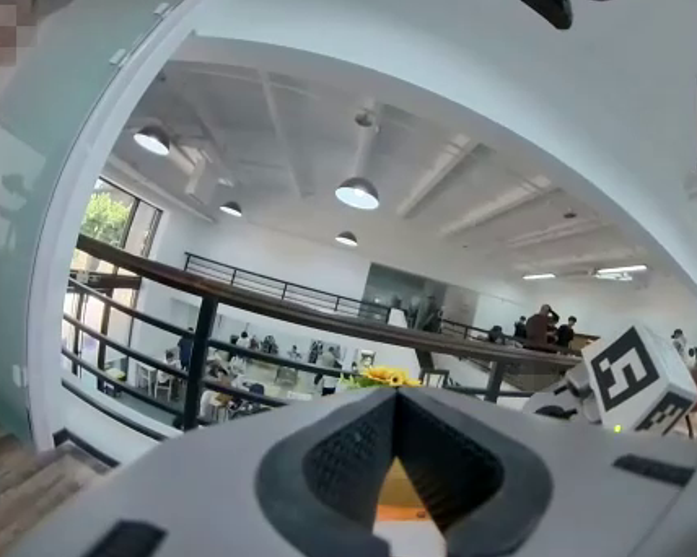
distance from camera to the spot at column 279, row 263	6.13 m
sensor-to-spot at column 383, row 282 distance	6.08 m
the spot at column 419, row 253 → the spot at column 258, row 149 length	4.31 m
measured depth of the spot at column 277, row 360	0.96 m
the spot at column 300, row 179 distance from viewpoint	5.23 m
